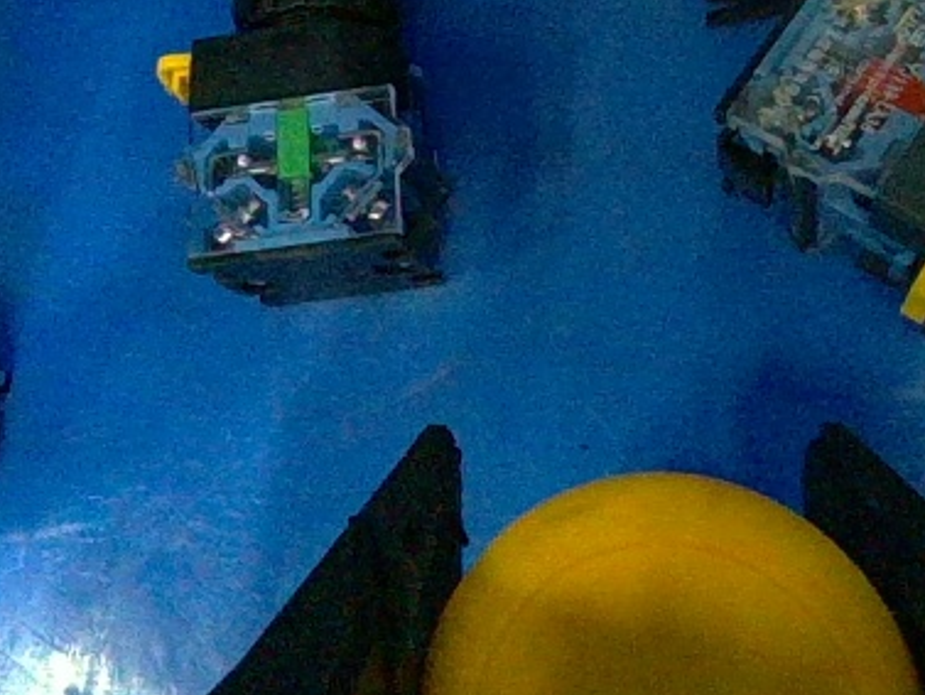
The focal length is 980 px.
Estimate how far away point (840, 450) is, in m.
0.093
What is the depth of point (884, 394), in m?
0.146
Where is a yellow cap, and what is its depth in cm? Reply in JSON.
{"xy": [663, 647], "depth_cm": 7.2}
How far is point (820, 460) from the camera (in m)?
0.093
